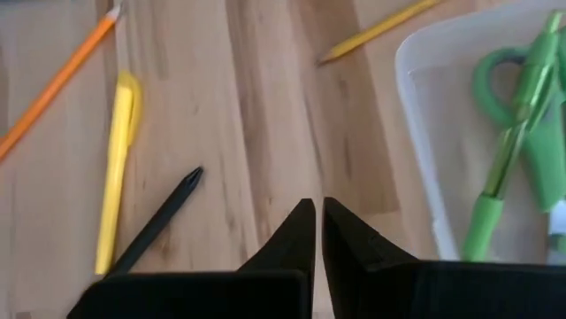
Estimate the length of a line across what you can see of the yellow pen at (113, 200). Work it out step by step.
Real size ≈ 13.4 cm
Edges: (104, 274), (131, 75)
Size in pixels = √((131 − 104)² + (274 − 75)²) = 201 px
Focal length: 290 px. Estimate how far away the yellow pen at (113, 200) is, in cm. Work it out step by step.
Distance from the camera = focal length × real size ÷ size in pixels = 290 × 13.4 ÷ 201 = 19.3 cm
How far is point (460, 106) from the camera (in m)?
0.167
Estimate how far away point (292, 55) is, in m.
0.191
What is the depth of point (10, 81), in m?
0.222
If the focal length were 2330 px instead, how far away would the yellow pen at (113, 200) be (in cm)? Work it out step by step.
Distance from the camera = focal length × real size ÷ size in pixels = 2330 × 13.4 ÷ 201 = 155.3 cm
